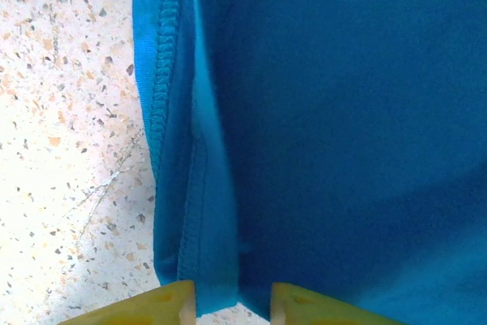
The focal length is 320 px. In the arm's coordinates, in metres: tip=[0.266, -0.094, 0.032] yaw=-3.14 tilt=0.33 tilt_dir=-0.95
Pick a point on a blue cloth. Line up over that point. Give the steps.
Blue cloth: at (316, 118)
Spot straight below the gripper: (240, 275)
Error right in the image ≈ 0.023 m
Error up in the image ≈ 0.052 m
Image right, in the arm's axes = (cos(yaw), sin(yaw)) = (cos(-3.14), sin(-3.14)) = (-1.000, -0.002)
Image up, in the arm's axes = (-sin(yaw), cos(yaw)) = (0.002, -1.000)
Move = error right · image right + error up · image up = 0.023 · (-1.000, -0.002) + 0.052 · (0.002, -1.000) = (-0.023, -0.052) m
Goal = tip + move = (0.266, -0.094) + (-0.023, -0.052) = (0.243, -0.146) m
Length of the move = √((-0.023)² + (-0.052)²) = 0.057 m
Lined up before moving (within 0.02 m)? 0.057 ≥ 0.02, so no
